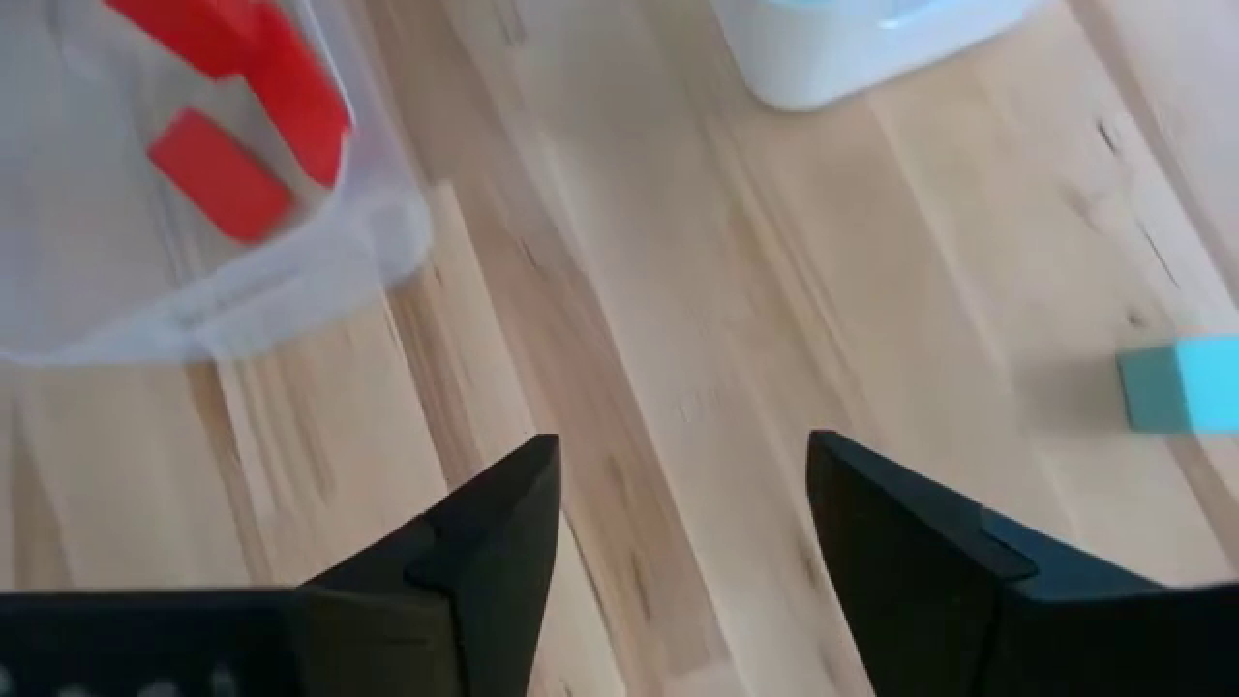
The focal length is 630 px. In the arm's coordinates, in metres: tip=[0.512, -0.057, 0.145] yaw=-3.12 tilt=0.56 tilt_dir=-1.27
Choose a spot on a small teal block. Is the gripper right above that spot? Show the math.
Small teal block: pixel (1181, 376)
Where the gripper would land: (722, 460)
Offset right in the image: about 0.153 m
Offset up in the image: about 0.027 m
Image right, in the arm's axes = (cos(yaw), sin(yaw)) = (cos(-3.12), sin(-3.12)) = (-1.000, -0.022)
Image up, in the arm's axes = (-sin(yaw), cos(yaw)) = (0.022, -1.000)
Move = offset right * image right + offset up * image up = 0.153 * (-1.000, -0.022) + 0.027 * (0.022, -1.000) = (-0.152, -0.030) m
Target = tip + move = (0.512, -0.057) + (-0.152, -0.030) = (0.360, -0.087) m
Length of the move = sqrt((-0.152)^2 + (-0.030)^2) = 0.155 m
Lined up (within 0.02 m)? 0.155 >= 0.02, so no
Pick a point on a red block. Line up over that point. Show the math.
Red block: pixel (204, 161)
Where the gripper would land: (722, 460)
Offset right in the image: about -0.229 m
Offset up in the image: about 0.134 m
Image right, in the arm's axes = (cos(yaw), sin(yaw)) = (cos(-3.12), sin(-3.12)) = (-1.000, -0.022)
Image up, in the arm's axes = (-sin(yaw), cos(yaw)) = (0.022, -1.000)
Move = offset right * image right + offset up * image up = -0.229 * (-1.000, -0.022) + 0.134 * (0.022, -1.000) = (0.232, -0.129) m
Target = tip + move = (0.512, -0.057) + (0.232, -0.129) = (0.744, -0.186) m
Length of the move = sqrt(0.232^2 + (-0.129)^2) = 0.265 m
Lined up already (within 0.02 m)? 0.265 >= 0.02, so no
